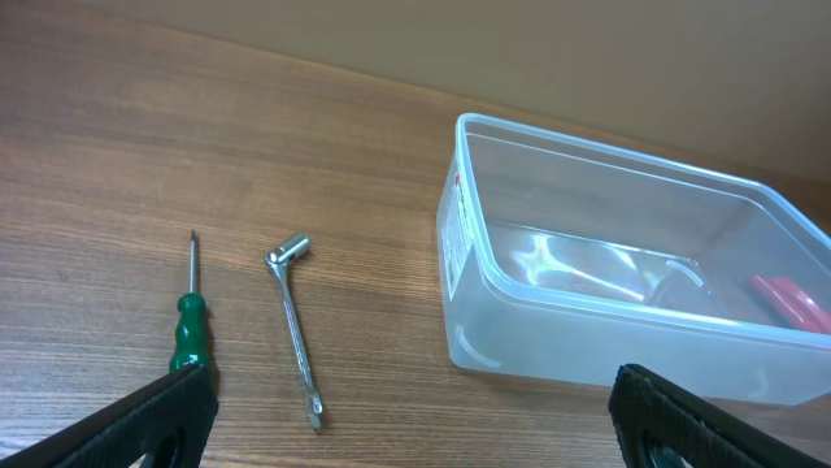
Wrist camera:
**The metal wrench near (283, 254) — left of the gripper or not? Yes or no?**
Yes.

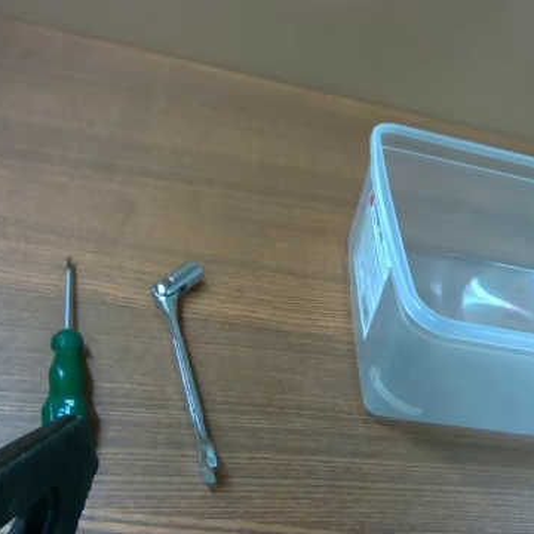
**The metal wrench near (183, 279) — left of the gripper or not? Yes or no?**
Yes.

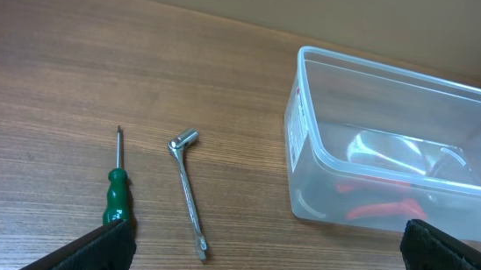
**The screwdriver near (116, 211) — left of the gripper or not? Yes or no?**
Yes.

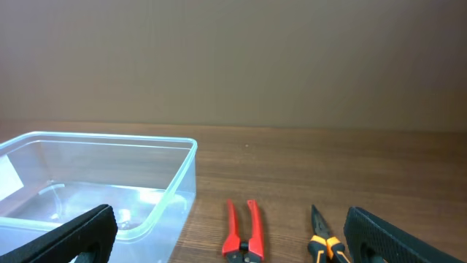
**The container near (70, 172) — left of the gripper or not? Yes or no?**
Yes.

